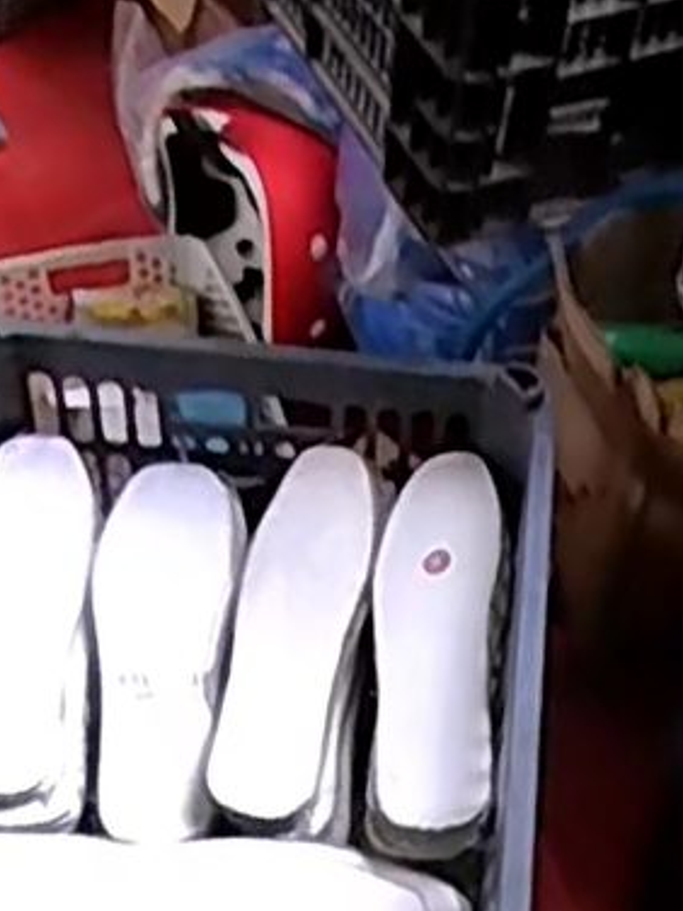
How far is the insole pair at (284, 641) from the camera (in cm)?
77.5
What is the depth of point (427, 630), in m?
0.752
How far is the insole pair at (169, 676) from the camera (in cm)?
77.5
